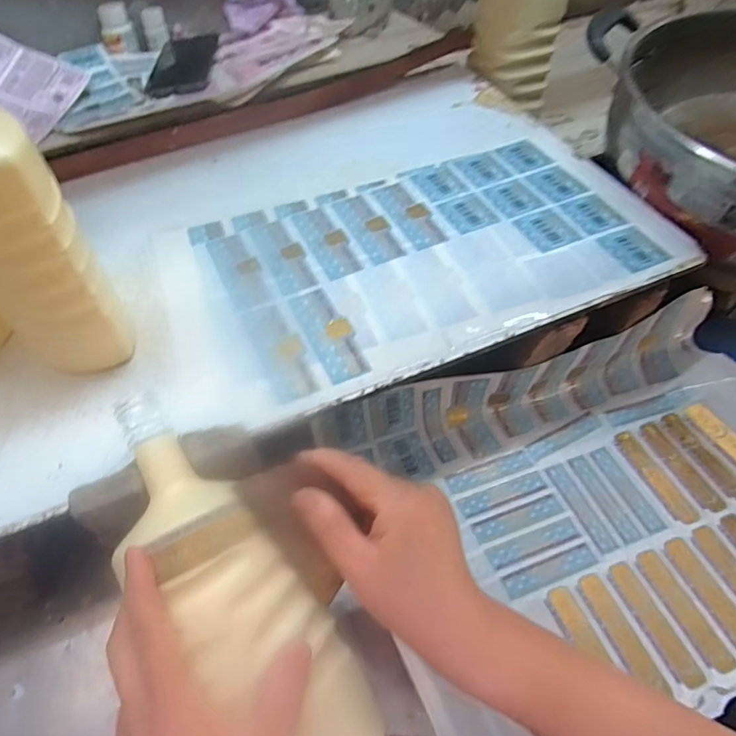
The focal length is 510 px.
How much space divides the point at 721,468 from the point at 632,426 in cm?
7.9

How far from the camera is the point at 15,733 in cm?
32.8

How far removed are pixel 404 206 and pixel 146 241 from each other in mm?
250

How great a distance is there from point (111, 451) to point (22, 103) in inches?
18.35

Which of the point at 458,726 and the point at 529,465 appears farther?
the point at 529,465

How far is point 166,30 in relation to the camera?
689 mm

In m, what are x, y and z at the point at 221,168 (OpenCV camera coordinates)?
(-0.158, -0.210, 0.535)

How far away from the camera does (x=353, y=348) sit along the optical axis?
0.398m

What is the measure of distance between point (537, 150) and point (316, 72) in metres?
0.279

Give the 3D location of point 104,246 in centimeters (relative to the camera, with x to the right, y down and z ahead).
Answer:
(-25.1, -11.5, 46.0)

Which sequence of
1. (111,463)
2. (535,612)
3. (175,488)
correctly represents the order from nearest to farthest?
(175,488), (111,463), (535,612)

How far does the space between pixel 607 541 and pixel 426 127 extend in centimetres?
45.6

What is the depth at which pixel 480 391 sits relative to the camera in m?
0.492

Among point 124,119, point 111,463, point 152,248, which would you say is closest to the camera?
point 111,463

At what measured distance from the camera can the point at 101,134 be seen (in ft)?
1.780

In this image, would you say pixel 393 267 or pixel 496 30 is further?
pixel 496 30

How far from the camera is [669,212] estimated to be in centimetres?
49.4

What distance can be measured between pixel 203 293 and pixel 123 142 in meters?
0.243

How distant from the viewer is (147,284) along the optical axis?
0.438 meters

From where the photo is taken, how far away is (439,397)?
0.486m

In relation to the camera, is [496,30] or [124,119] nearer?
[124,119]

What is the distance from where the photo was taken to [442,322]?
41.7cm

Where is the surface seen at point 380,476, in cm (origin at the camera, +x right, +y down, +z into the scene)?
(0.6, 6.5, 29.9)
